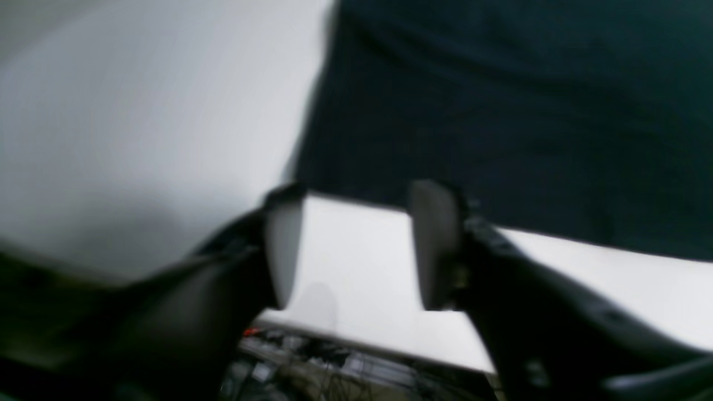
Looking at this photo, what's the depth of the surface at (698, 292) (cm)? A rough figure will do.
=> 20 cm
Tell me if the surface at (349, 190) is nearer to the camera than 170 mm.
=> no
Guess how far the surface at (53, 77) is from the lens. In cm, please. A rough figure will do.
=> 26 cm
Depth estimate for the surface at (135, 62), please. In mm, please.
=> 268 mm
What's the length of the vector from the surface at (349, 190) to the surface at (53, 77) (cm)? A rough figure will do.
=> 29 cm
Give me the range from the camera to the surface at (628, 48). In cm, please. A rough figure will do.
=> 28 cm
